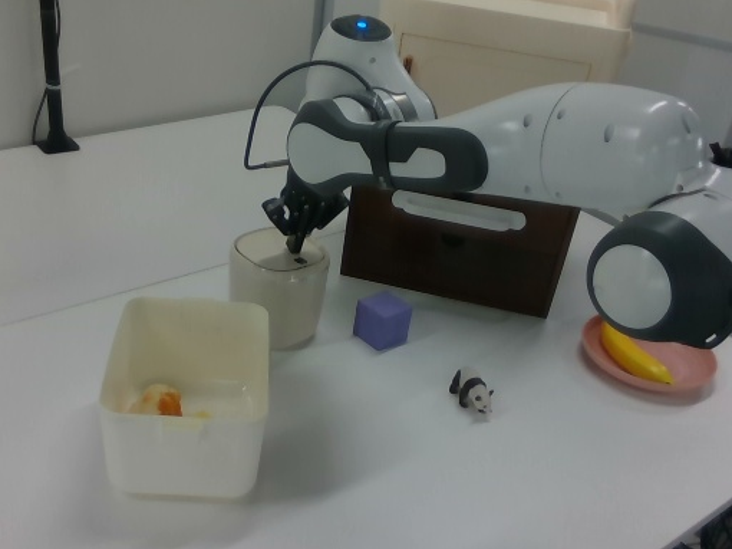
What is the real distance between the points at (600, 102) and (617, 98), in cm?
1.4
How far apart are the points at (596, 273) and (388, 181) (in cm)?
25.0
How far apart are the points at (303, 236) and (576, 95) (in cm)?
52.4
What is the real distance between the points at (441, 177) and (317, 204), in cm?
36.5
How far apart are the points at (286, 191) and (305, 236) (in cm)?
9.0
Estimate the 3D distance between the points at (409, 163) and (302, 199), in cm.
33.0
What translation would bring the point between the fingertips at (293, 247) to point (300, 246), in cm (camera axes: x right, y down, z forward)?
1.0, -0.1, -1.4
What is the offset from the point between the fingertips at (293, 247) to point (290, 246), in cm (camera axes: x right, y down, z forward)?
-0.4, -0.1, -1.7
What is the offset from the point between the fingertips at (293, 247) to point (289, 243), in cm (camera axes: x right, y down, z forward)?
-0.6, -0.4, -2.3
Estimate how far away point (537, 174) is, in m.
0.776
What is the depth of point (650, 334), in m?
0.677
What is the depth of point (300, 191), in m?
1.125
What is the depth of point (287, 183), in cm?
113.8
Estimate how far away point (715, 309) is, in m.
0.647
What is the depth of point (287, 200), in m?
1.146
